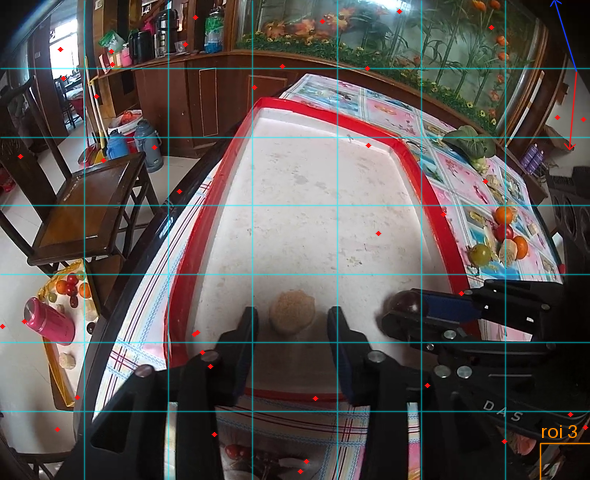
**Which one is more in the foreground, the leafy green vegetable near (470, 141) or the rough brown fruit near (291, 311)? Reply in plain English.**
Of the two, the leafy green vegetable near (470, 141) and the rough brown fruit near (291, 311), the one nearest the camera is the rough brown fruit.

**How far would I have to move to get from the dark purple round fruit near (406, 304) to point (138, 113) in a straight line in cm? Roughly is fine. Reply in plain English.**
The Euclidean distance from the dark purple round fruit near (406, 304) to point (138, 113) measures 177 centimeters.

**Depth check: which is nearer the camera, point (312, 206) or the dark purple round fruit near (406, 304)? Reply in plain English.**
Between point (312, 206) and the dark purple round fruit near (406, 304), the one closer to the camera is the dark purple round fruit near (406, 304).

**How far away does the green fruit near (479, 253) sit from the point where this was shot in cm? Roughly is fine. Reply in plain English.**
The green fruit near (479, 253) is at a depth of 18 centimeters.

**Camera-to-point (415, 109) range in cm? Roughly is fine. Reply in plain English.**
Point (415, 109) has a depth from the camera of 42 centimeters.

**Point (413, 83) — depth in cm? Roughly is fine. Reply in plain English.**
Seen from the camera, point (413, 83) lies at a depth of 84 centimeters.

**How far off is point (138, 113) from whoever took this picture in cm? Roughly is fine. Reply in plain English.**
Point (138, 113) appears at a camera distance of 106 centimeters.

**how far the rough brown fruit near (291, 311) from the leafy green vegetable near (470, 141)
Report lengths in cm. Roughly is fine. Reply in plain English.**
The distance of the rough brown fruit near (291, 311) from the leafy green vegetable near (470, 141) is about 52 centimeters.

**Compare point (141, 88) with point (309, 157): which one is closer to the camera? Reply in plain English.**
Between point (141, 88) and point (309, 157), the one that comes first in depth is point (309, 157).

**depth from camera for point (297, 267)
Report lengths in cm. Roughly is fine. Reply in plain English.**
Looking through the camera, point (297, 267) is about 16 centimeters away.

